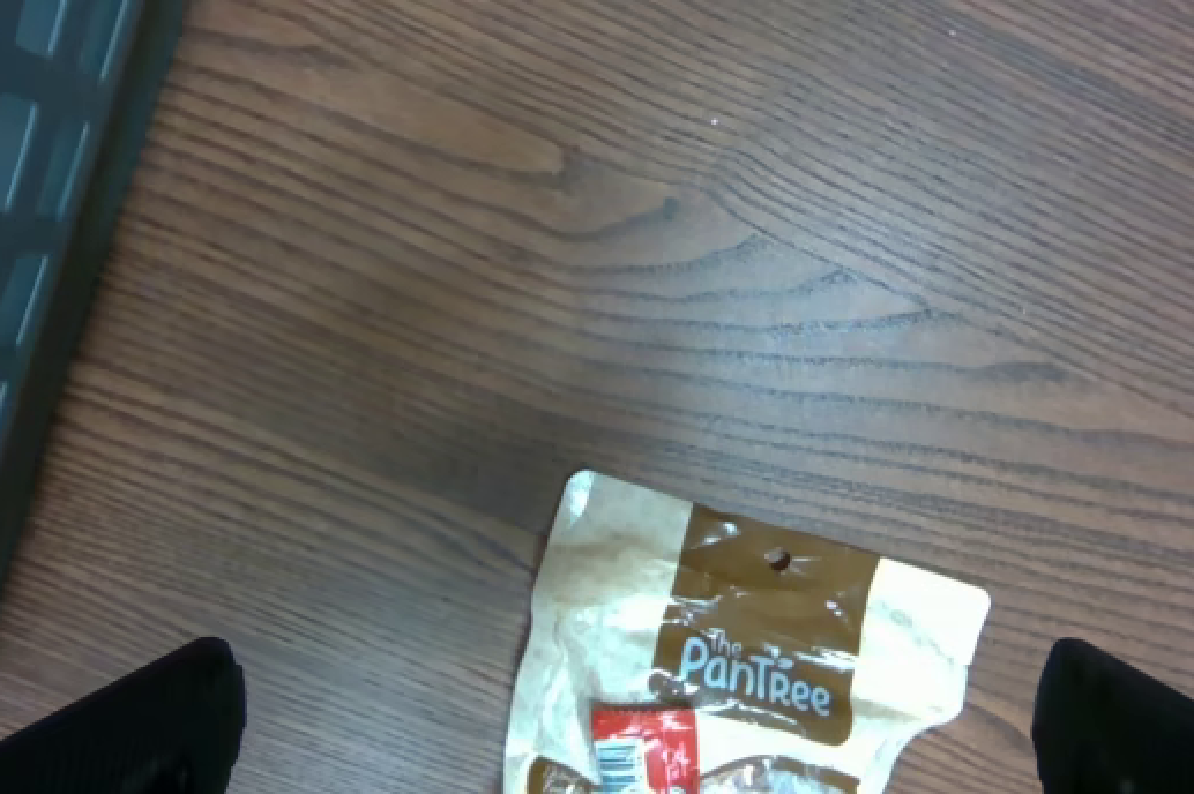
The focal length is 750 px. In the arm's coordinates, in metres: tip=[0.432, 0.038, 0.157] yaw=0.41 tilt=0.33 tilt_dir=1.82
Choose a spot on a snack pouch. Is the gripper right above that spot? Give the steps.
Snack pouch: at (772, 645)
Going straight down, the gripper lands at: (598, 456)
Gap right in the image ≈ 0.058 m
Gap up in the image ≈ -0.061 m
Image right, in the arm's axes = (cos(yaw), sin(yaw)) = (cos(0.41), sin(0.41)) = (0.917, 0.399)
Image up, in the arm's axes = (-sin(yaw), cos(yaw)) = (-0.399, 0.917)
Move = gap right × image right + gap up × image up = 0.058 × (0.917, 0.399) + (-0.061) × (-0.399, 0.917) = (0.078, -0.033) m
New position = tip + move = (0.432, 0.038) + (0.078, -0.033) = (0.510, 0.005) m
Length of the move = √(0.078² + (-0.033)²) = 0.085 m
Lined up (within 0.02 m)? 0.085 ≥ 0.02, so no
